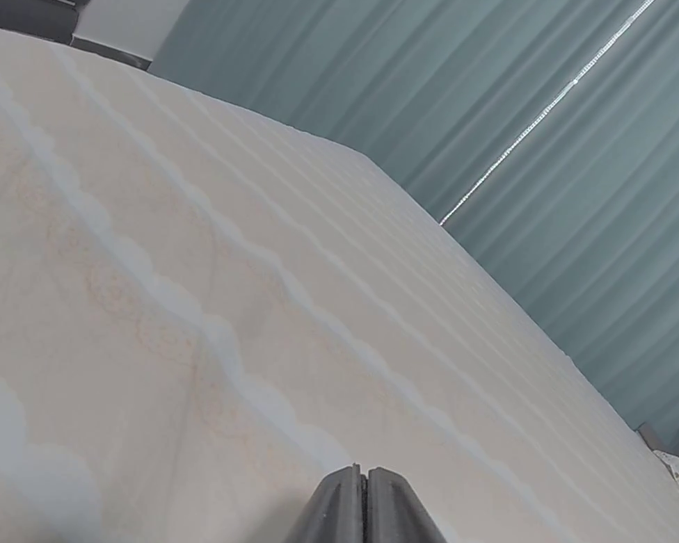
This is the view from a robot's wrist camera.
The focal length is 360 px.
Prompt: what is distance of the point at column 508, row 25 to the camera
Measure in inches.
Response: approx. 44.7 inches

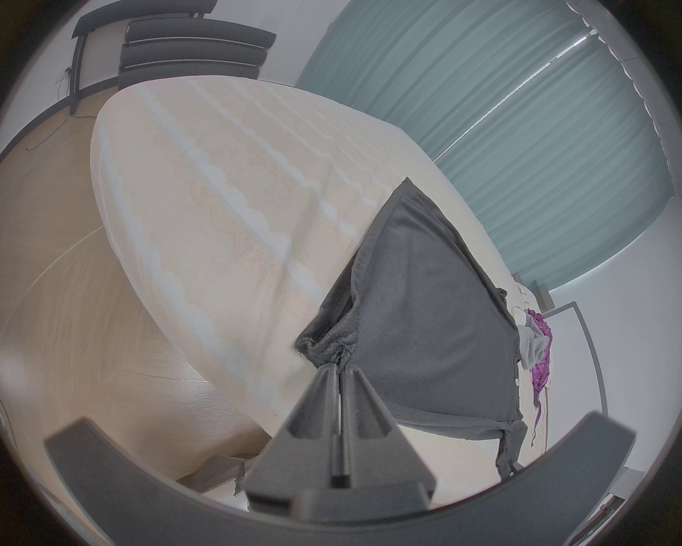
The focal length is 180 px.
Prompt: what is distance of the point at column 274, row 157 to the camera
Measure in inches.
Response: approx. 6.8 inches

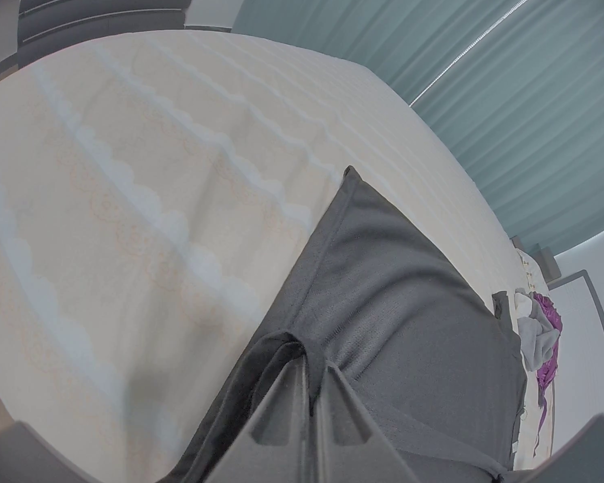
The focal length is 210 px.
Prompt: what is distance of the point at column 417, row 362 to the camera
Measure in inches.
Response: approx. 5.8 inches

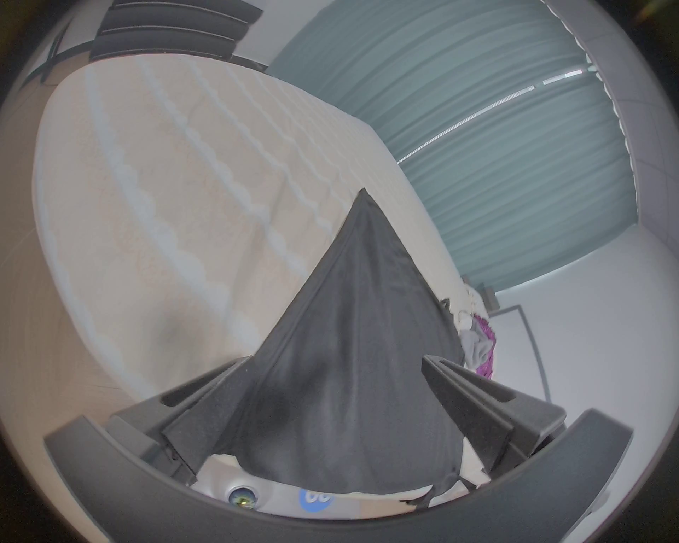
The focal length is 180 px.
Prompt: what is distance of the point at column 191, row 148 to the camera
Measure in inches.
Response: approx. 4.6 inches

